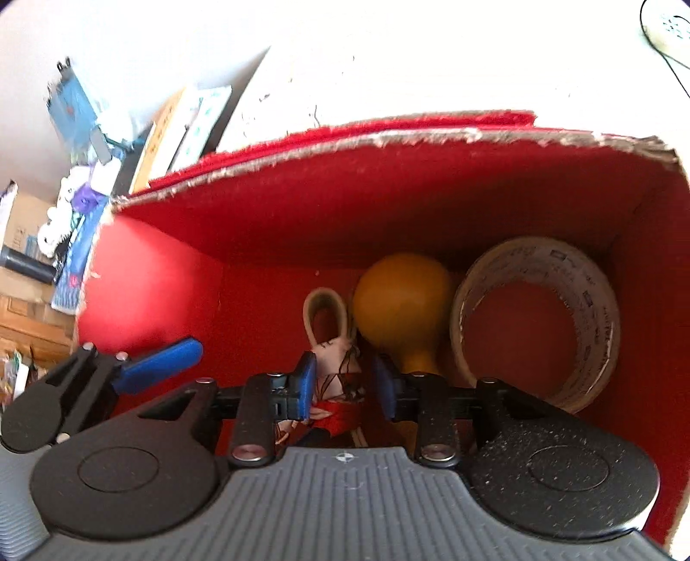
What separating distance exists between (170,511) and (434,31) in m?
0.443

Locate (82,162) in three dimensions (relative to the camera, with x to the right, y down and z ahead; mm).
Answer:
(-598, -266, 507)

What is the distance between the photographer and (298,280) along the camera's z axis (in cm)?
24.6

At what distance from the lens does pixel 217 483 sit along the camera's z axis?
0.046 metres

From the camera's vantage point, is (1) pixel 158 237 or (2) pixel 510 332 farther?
(1) pixel 158 237

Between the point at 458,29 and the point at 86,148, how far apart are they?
755mm

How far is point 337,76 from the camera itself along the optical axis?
0.322 m

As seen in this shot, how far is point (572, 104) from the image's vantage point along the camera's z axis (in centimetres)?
19.9

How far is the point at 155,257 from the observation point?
0.733 feet

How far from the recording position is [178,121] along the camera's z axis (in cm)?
41.9

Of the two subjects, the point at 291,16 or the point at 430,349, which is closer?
the point at 430,349

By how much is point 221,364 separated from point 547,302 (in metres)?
0.248

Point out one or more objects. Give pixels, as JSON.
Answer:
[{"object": "red cardboard box", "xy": [302, 216]}]

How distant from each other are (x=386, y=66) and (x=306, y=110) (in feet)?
0.337

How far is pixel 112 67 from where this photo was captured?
464mm

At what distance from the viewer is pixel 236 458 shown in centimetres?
5.3

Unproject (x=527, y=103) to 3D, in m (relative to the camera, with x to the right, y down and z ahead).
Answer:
(0.158, -0.154, 0.218)

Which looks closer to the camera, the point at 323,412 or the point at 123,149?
the point at 323,412
